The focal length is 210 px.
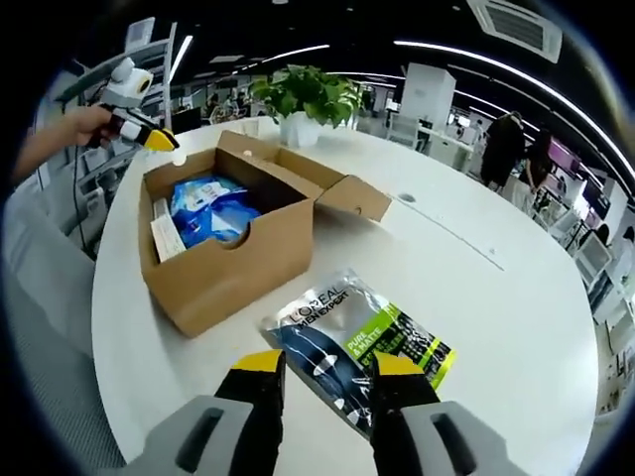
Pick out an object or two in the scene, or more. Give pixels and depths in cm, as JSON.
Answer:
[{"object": "box", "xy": [227, 273], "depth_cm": 15.5}]

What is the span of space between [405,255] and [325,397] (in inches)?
8.34

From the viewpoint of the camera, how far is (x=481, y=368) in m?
0.156

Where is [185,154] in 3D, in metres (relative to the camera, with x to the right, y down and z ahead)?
(-0.541, -0.387, 0.603)

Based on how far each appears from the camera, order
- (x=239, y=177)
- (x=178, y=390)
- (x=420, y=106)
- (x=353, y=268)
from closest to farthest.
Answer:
1. (x=178, y=390)
2. (x=353, y=268)
3. (x=239, y=177)
4. (x=420, y=106)

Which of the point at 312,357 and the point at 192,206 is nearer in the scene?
the point at 312,357

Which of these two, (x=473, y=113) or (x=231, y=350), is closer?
(x=231, y=350)

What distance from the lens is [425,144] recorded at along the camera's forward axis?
2731 mm

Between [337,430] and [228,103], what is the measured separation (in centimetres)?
647.3

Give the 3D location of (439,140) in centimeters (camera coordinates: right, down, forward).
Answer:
(159.0, -161.5, 232.8)

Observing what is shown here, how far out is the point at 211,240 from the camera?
0.425 feet

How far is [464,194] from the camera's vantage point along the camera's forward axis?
0.528 meters

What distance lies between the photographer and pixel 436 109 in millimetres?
3662

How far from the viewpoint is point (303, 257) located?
0.218 m

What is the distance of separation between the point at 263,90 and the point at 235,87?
6.070 meters

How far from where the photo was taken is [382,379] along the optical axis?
0.077 meters

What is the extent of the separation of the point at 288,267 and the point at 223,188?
0.194 meters

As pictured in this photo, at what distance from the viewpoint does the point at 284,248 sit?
0.619ft
